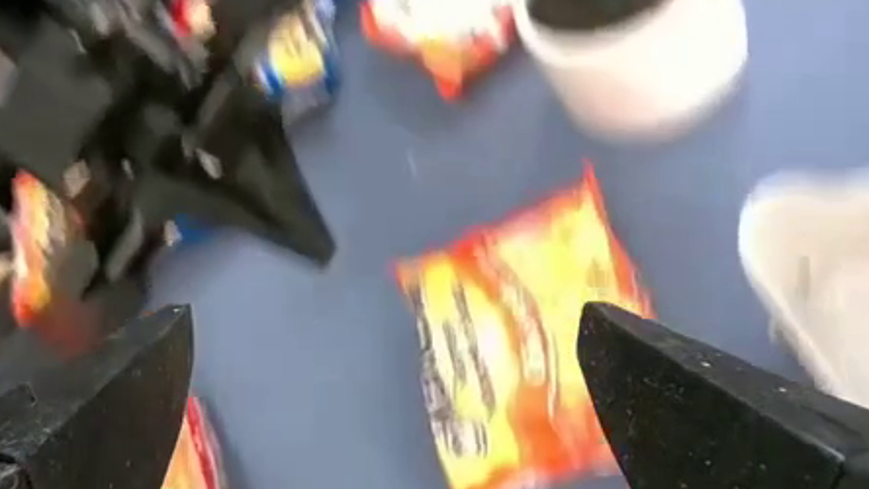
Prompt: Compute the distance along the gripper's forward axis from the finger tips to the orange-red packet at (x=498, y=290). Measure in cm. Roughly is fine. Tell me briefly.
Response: The approach-axis offset between the TCP and the orange-red packet at (x=498, y=290) is 18 cm.

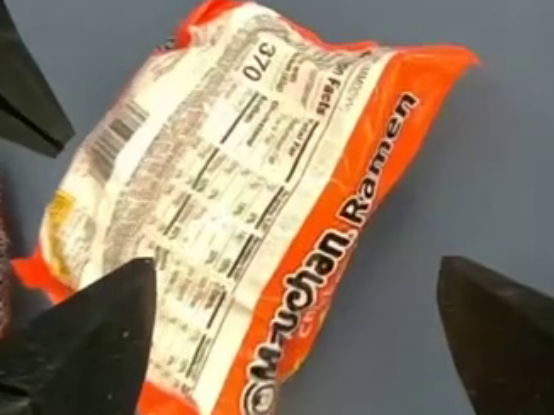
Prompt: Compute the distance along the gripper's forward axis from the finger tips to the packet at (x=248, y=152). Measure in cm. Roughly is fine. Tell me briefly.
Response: The approach-axis offset between the TCP and the packet at (x=248, y=152) is 6 cm.

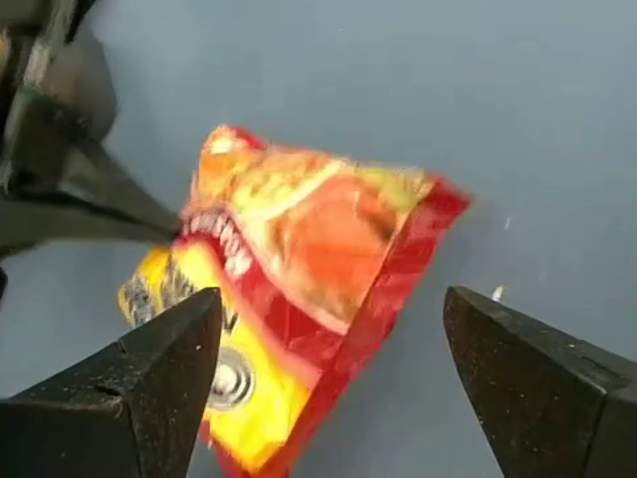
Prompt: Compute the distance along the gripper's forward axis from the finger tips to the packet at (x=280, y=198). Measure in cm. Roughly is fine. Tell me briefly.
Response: The approach-axis offset between the TCP and the packet at (x=280, y=198) is 6 cm.

